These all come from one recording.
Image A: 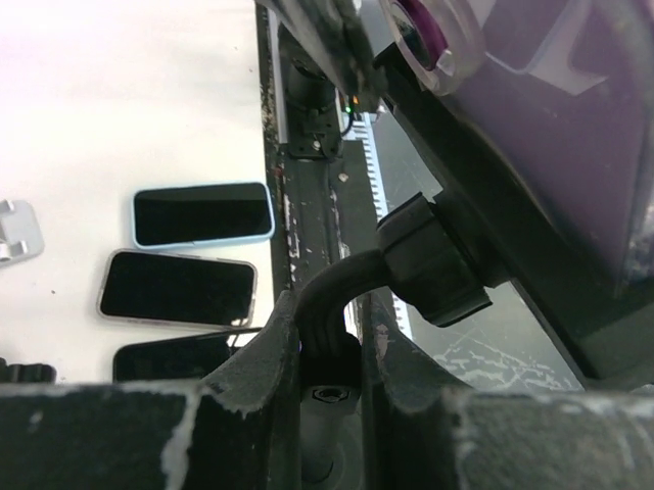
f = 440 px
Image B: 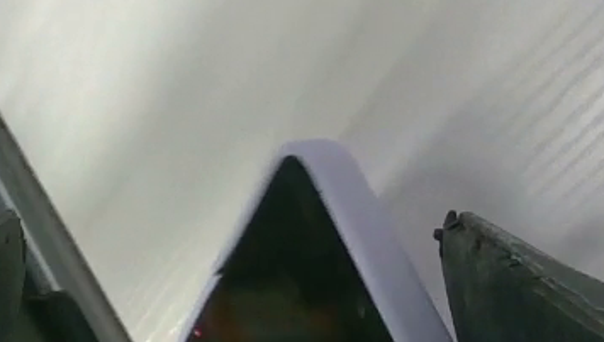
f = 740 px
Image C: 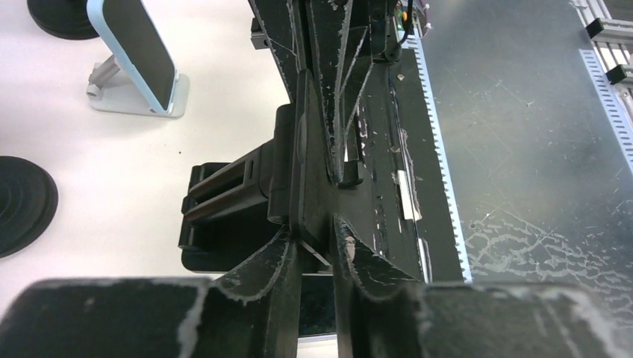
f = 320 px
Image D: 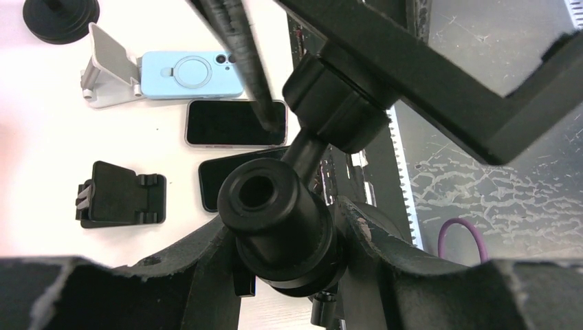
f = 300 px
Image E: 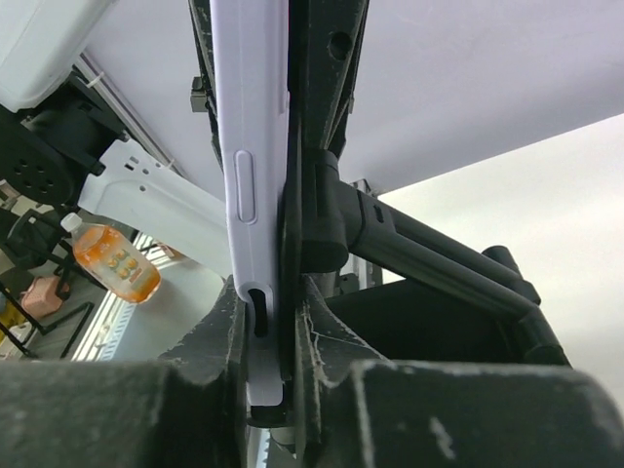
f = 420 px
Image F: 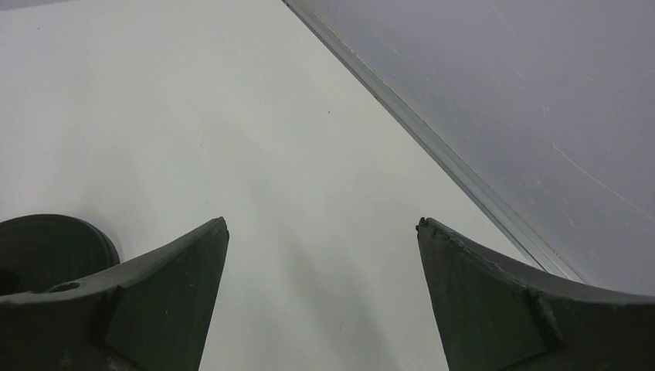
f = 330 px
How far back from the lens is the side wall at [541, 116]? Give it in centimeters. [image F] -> approx. 27.1 cm
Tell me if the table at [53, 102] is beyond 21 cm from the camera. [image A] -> yes
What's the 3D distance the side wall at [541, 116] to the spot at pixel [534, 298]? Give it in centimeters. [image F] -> approx. 25.7 cm
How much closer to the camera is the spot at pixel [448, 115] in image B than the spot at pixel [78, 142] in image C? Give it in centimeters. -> 17.6 cm
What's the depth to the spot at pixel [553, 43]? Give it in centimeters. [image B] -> approx. 18.9 cm
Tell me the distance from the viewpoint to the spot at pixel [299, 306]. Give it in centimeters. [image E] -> approx. 11.1 cm
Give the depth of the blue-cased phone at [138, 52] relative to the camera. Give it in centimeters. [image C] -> approx. 32.2 cm
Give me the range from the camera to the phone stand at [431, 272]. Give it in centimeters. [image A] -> approx. 7.9 cm
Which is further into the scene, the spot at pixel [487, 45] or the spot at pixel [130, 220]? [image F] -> the spot at pixel [487, 45]
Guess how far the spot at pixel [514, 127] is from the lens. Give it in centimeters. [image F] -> approx. 29.4 cm
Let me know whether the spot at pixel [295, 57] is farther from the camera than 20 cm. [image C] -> no
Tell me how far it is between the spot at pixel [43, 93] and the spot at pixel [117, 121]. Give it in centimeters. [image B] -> approx. 5.1 cm
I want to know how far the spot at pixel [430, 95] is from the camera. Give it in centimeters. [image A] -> approx. 8.6 cm
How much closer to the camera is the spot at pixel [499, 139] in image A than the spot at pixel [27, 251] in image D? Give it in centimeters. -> 33.1 cm
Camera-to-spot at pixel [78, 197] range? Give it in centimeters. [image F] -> approx. 25.6 cm
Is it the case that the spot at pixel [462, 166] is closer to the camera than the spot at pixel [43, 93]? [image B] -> yes
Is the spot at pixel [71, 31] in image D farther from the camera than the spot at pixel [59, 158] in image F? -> yes
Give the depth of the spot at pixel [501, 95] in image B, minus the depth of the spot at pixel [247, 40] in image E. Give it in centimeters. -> 11.5 cm
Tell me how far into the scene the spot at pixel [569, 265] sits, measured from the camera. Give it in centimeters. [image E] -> approx. 44.8 cm
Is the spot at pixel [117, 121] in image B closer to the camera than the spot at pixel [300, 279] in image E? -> no
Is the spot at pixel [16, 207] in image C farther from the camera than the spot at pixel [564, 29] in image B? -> yes
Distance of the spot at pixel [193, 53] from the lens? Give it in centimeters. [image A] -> approx. 60.6 cm
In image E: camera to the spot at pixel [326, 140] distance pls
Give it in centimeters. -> approx. 15.3 cm
